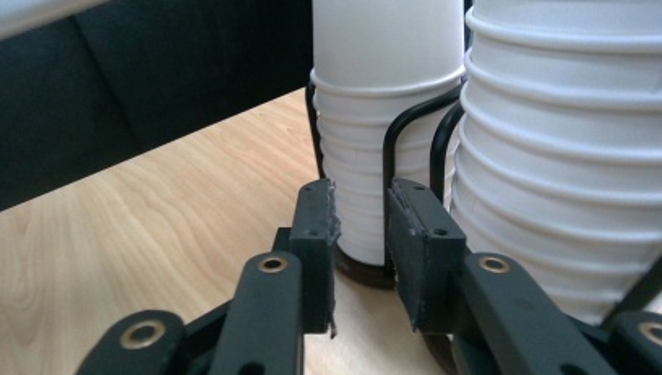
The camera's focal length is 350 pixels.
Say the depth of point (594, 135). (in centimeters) 9.3
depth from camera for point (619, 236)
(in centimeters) 10.4
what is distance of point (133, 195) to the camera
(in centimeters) 37.1
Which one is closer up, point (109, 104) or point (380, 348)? point (380, 348)
